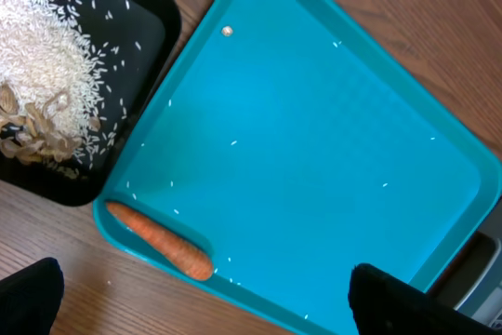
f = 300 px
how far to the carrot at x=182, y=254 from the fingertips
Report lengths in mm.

205

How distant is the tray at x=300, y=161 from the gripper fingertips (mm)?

246

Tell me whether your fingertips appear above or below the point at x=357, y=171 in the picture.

below

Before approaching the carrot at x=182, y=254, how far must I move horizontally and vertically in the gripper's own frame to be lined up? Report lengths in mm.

left 23, then down 132

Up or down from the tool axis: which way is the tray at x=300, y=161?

down

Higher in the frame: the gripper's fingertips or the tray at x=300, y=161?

the tray at x=300, y=161

